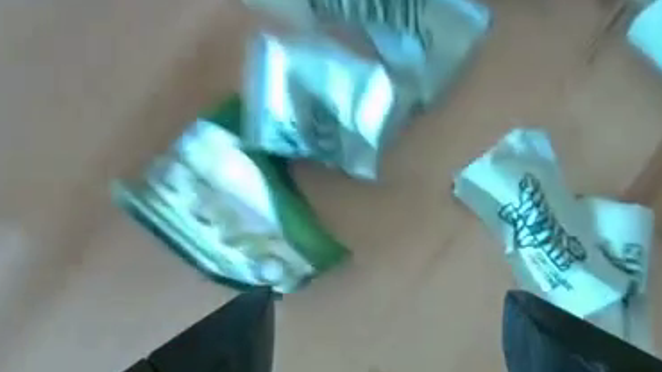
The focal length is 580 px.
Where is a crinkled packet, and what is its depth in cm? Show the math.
Pixel: (215, 199)
Endpoints: (174, 147), (277, 290)
Span in pixels = sqrt((277 - 174)^2 + (290 - 147)^2) = 176 px
True span: about 4.4 cm
Depth = focal length * true span / span in pixels = 580 * 4.4 / 176 = 14.5 cm
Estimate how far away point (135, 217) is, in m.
0.138
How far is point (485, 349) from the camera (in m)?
0.180
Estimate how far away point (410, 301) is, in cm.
16.9
